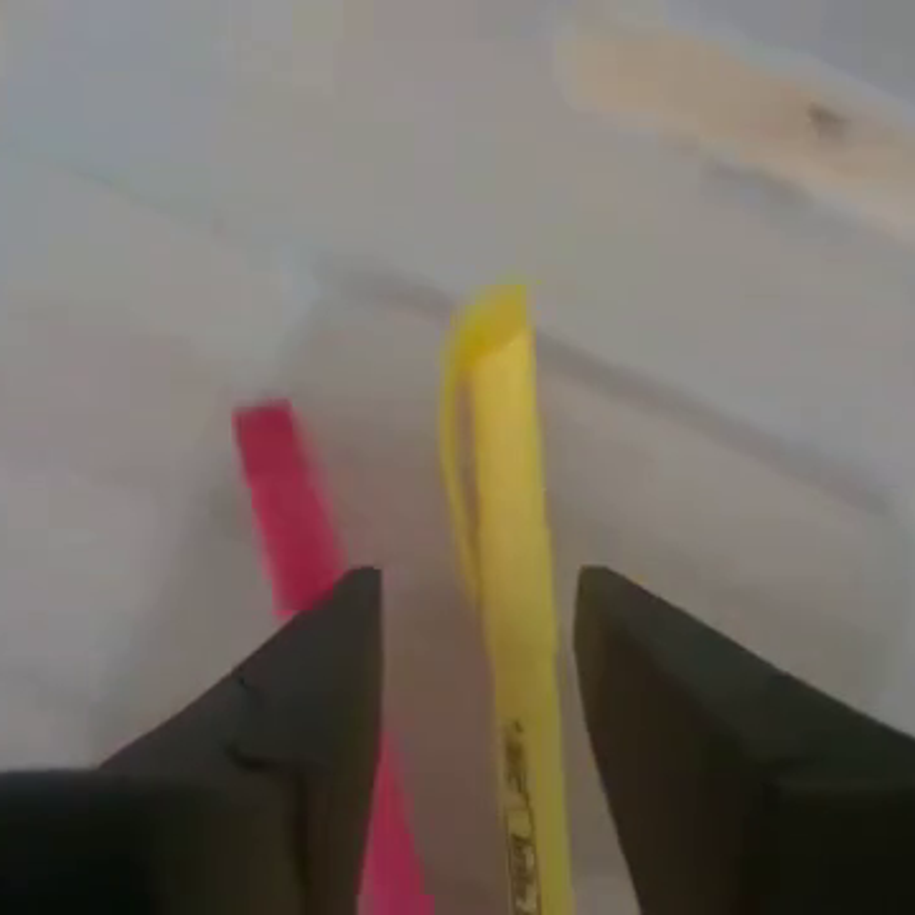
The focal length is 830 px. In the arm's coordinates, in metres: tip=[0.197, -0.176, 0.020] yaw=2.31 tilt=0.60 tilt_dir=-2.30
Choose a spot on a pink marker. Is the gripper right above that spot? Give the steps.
Pink marker: pixel (288, 494)
Spot straight below the gripper: (483, 613)
Offset right in the picture ≈ -0.034 m
Offset up in the picture ≈ 0.022 m
Picture right, in the arm's axes = (cos(yaw), sin(yaw)) = (cos(2.31), sin(2.31)) = (-0.674, 0.739)
Picture up, in the arm's axes = (-sin(yaw), cos(yaw)) = (-0.739, -0.674)
Move = offset right * picture right + offset up * picture up = -0.034 * (-0.674, 0.739) + 0.022 * (-0.739, -0.674) = (0.007, -0.040) m
New position = tip + move = (0.197, -0.176) + (0.007, -0.040) = (0.204, -0.216) m
Length of the move = sqrt(0.007^2 + (-0.040)^2) = 0.041 m
Lined up (within 0.02 m)? 0.041 >= 0.02, so no
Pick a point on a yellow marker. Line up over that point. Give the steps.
Yellow marker: pixel (501, 545)
Spot straight below the gripper: (483, 613)
Offset right in the picture ≈ 0.003 m
Offset up in the picture ≈ 0.011 m
Picture right, in the arm's axes = (cos(yaw), sin(yaw)) = (cos(2.31), sin(2.31)) = (-0.674, 0.739)
Picture up, in the arm's axes = (-sin(yaw), cos(yaw)) = (-0.739, -0.674)
Move = offset right * picture right + offset up * picture up = 0.003 * (-0.674, 0.739) + 0.011 * (-0.739, -0.674) = (-0.010, -0.005) m
New position = tip + move = (0.197, -0.176) + (-0.010, -0.005) = (0.187, -0.181) m
Length of the move = sqrt((-0.010)^2 + (-0.005)^2) = 0.011 m
Already lined up (within 0.02 m)? 0.011 < 0.02, so yes
